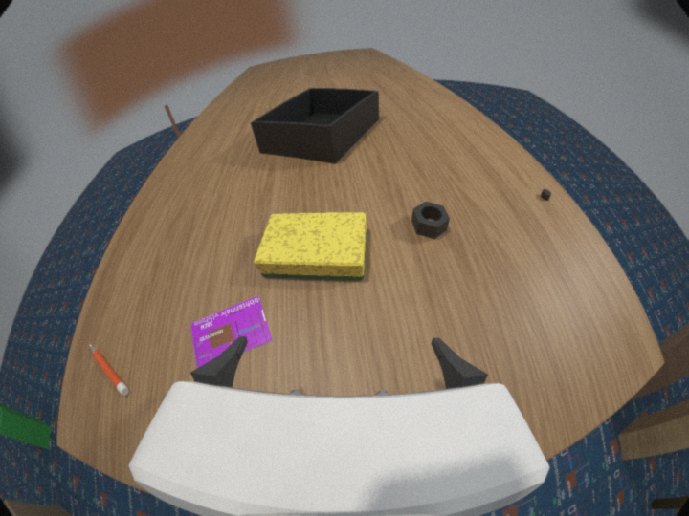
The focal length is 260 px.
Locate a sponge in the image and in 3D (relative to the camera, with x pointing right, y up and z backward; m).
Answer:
[313,247], at (-0.031, 0.011, -0.259)

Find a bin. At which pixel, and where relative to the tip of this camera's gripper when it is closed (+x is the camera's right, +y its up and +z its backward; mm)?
(319, 112), offset (-56, 389, -400)

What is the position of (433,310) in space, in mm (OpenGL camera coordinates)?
(85, -49, -235)

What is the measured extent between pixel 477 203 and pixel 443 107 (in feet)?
1.246

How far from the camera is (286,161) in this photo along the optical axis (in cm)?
42.2

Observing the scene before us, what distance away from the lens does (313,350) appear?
22.2 cm

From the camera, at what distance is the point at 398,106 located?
55.0cm

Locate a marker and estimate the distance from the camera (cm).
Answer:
(109,372), 19.6 cm

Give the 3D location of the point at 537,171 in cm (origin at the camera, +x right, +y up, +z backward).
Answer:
(34.8, 15.6, -36.4)

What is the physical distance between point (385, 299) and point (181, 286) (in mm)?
242

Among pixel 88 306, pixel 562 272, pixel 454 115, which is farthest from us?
pixel 454 115

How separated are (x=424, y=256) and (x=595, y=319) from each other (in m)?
0.229

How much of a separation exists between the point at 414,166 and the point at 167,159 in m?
0.588

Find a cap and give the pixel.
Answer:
[545,194]

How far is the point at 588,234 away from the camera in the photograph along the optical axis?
26.9cm

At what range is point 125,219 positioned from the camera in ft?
1.281

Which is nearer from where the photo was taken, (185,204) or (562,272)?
(562,272)

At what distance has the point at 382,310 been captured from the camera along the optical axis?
0.790ft

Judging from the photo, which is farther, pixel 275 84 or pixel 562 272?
pixel 275 84

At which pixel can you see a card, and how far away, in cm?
(229, 329), 23.9 cm

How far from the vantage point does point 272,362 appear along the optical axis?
217mm

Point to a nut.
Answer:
[432,214]

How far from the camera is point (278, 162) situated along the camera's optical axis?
421 mm
